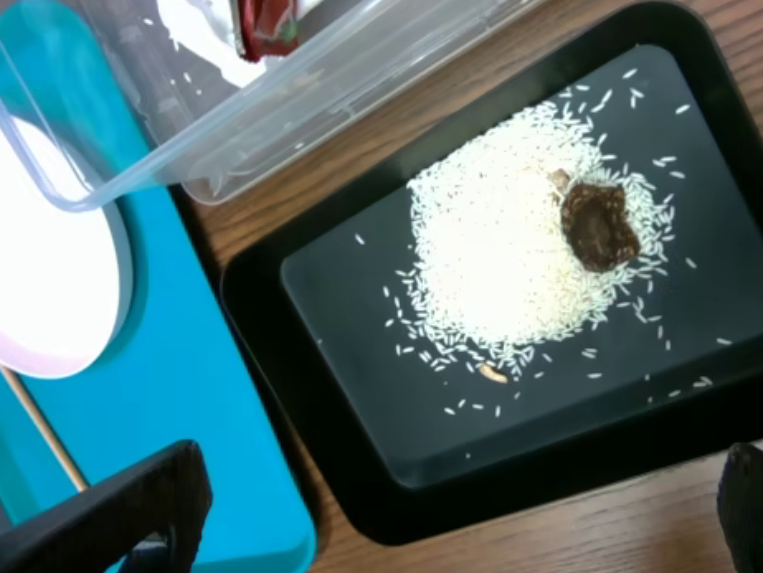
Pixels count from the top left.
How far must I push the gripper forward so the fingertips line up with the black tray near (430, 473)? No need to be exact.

18 cm.

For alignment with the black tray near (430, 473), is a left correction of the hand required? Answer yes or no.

Yes.

